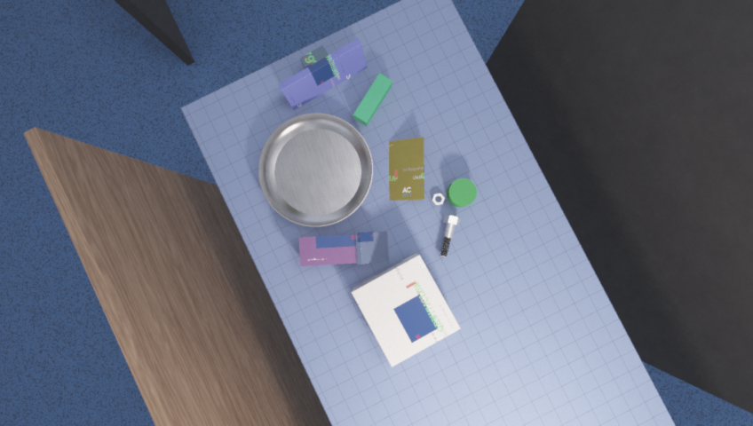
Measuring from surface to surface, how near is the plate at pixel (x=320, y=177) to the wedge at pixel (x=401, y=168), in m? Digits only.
0.034

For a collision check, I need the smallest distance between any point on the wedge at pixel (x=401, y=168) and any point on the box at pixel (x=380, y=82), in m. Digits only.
0.048

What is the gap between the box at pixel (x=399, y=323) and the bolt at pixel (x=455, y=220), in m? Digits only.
0.034

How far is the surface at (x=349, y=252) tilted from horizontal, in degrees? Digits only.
0

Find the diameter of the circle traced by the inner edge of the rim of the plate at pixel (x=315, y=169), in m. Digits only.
0.199

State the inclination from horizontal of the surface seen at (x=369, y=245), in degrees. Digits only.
53

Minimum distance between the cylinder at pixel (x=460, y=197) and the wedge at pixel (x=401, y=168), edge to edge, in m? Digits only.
0.042

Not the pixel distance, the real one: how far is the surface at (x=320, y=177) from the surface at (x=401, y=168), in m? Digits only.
0.149

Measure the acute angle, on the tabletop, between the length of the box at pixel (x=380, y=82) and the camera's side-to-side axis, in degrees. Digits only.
58

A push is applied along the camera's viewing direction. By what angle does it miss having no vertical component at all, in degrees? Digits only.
87

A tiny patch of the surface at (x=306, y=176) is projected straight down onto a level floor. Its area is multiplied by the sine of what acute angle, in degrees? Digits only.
90

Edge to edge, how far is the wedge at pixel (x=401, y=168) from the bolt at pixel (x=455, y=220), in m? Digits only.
0.046

